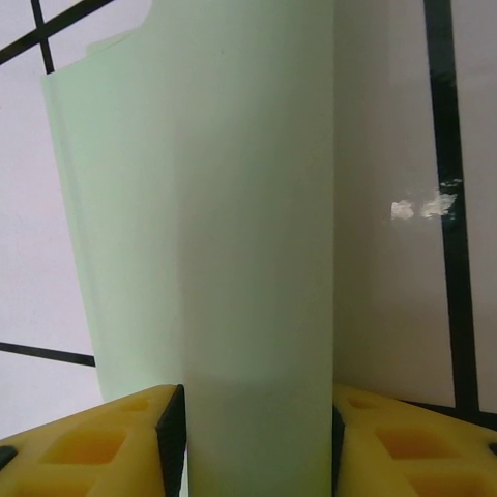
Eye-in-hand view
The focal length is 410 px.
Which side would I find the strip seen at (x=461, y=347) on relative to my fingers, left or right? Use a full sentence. Measured against the claw, the strip seen at (x=461, y=347) lies right.
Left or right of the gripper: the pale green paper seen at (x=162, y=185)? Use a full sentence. Relative to my fingers, the pale green paper seen at (x=162, y=185) is on my left.
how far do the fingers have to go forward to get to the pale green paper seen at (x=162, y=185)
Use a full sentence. Depth-wise, along the approach, the pale green paper seen at (x=162, y=185) lies in front of the fingers by 0.031 m.
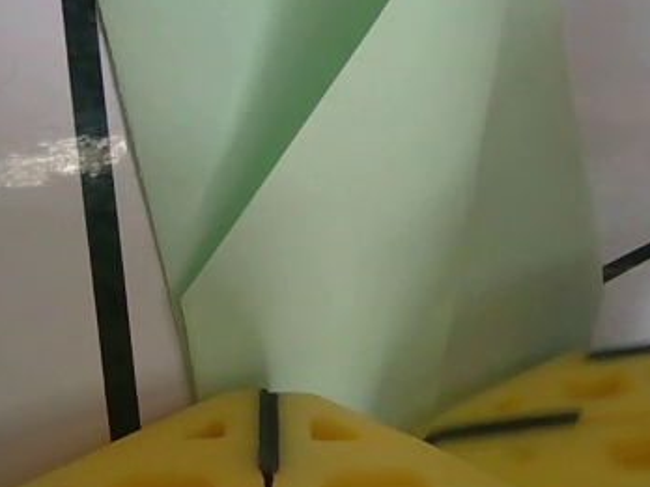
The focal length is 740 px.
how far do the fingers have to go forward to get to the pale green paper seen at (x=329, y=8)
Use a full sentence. Depth-wise, along the approach, the pale green paper seen at (x=329, y=8) lies in front of the fingers by 0.034 m.
